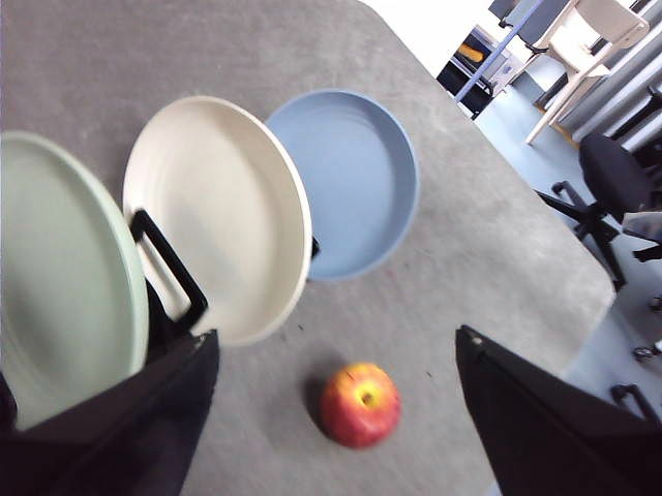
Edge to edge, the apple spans 8cm.
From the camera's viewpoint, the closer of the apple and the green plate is the green plate.
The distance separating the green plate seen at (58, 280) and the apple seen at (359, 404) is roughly 26cm.
